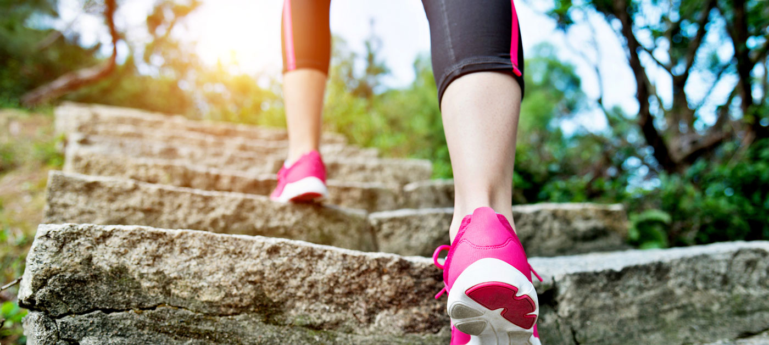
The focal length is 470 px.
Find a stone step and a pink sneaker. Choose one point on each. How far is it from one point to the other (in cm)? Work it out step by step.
Stone step: at (315, 217), depth ~ 87.6 cm
Pink sneaker: at (301, 179), depth ~ 83.5 cm
Difference in the image plane ~ 7.4 cm
Depth difference = 87.6 - 83.5 = 4.1 cm
Distance = sqrt(difference in the image plane**2 + depth difference**2) = sqrt(7.4**2 + 4.1**2) = 8.5 cm
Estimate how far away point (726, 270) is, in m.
0.814
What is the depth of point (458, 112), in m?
0.610
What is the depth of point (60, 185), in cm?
77.9
